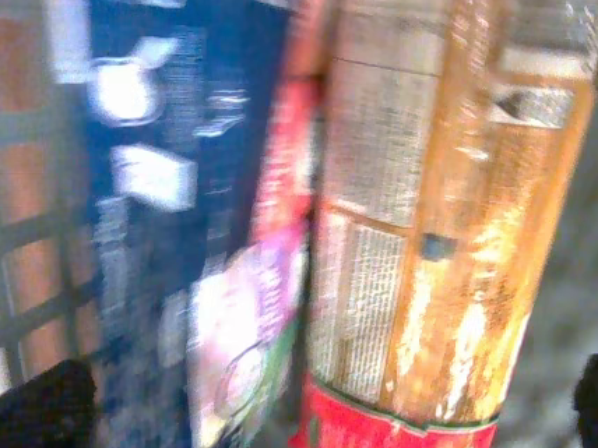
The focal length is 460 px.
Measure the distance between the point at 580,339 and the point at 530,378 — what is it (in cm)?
2.8

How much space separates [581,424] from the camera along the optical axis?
0.288 feet

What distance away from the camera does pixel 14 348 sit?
0.564ft

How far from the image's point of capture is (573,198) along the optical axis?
148 mm

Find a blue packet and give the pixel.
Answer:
[159, 224]

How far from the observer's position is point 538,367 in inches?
6.90

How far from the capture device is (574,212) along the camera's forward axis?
0.149 meters

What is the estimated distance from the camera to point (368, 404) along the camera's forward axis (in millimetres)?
174

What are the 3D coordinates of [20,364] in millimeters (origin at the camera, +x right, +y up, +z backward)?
(-99, -51, -176)

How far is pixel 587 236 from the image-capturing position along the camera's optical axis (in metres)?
0.150

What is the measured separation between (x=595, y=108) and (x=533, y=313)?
3.16 inches

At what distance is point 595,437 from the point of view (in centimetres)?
8.2

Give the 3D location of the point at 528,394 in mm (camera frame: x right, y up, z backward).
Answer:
(98, -73, -181)
